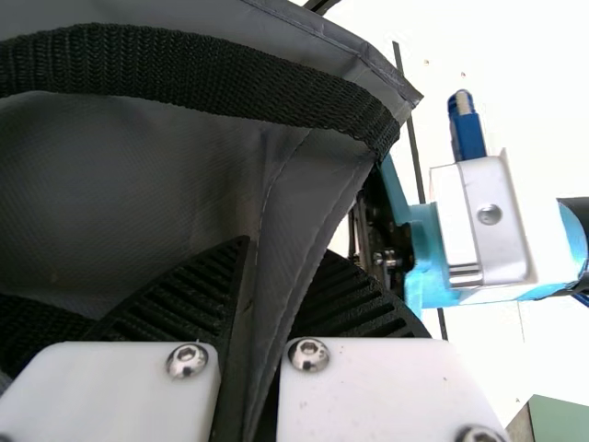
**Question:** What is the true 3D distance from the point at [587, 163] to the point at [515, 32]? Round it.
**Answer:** Approx. 26 cm.

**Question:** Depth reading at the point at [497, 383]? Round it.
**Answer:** Approx. 66 cm.

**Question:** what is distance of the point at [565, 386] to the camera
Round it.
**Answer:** Approx. 70 cm.

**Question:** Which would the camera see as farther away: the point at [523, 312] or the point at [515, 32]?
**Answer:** The point at [523, 312].

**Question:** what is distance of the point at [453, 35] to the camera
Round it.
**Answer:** Approx. 60 cm.

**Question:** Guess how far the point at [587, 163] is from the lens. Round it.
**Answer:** Approx. 63 cm.

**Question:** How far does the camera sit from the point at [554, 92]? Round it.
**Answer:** Approx. 66 cm.

